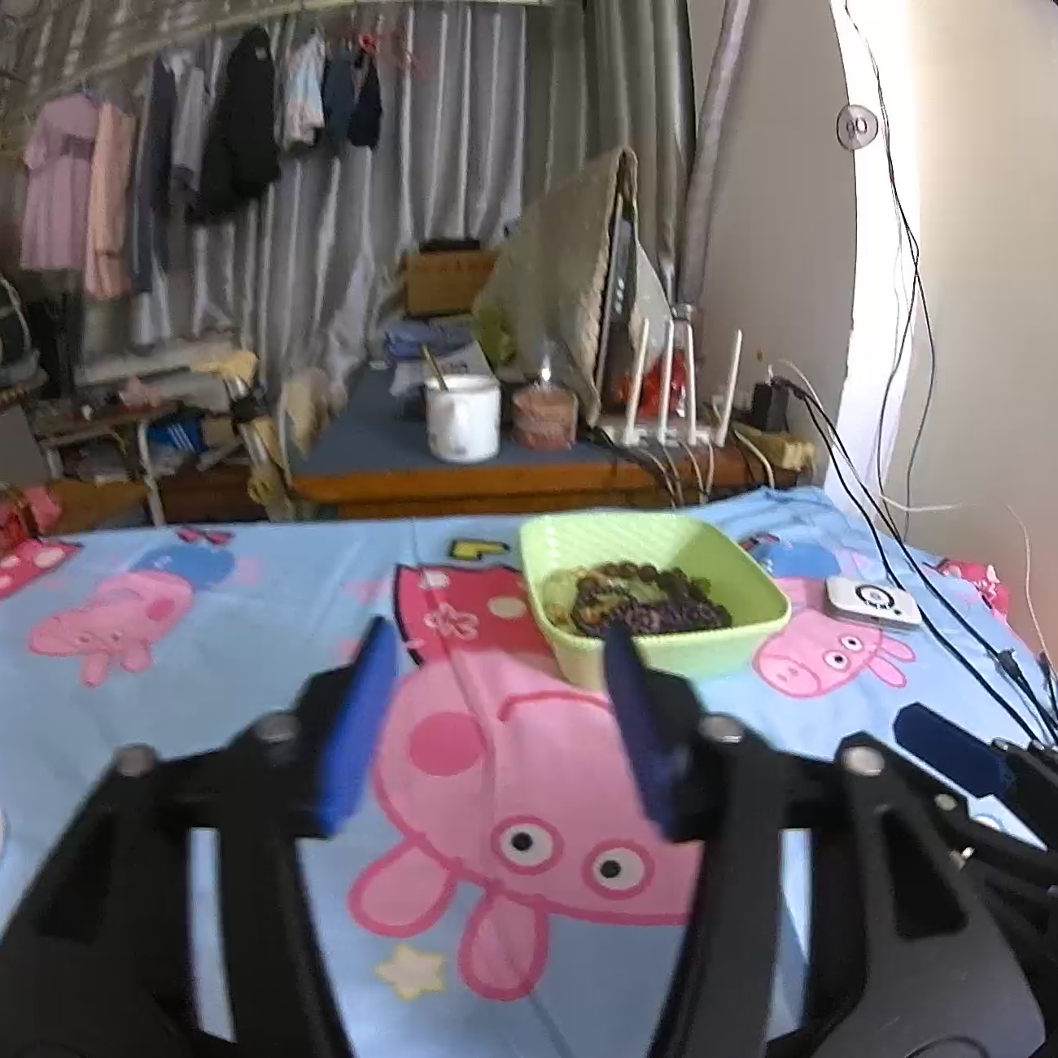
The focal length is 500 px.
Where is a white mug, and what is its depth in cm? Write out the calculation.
Location: (461, 413)
Edge pixels: (426, 419), (500, 419)
Size in pixels = 500 - 426 = 74 px
Actual size ≈ 8.4 cm
Depth = focal length × actual size / size in pixels = 500 × 8.4 / 74 = 56.8 cm
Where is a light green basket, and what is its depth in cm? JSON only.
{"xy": [556, 541], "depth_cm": 40.9}
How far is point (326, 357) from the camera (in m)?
1.64
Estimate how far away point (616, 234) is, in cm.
54.0
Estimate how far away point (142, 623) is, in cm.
32.8
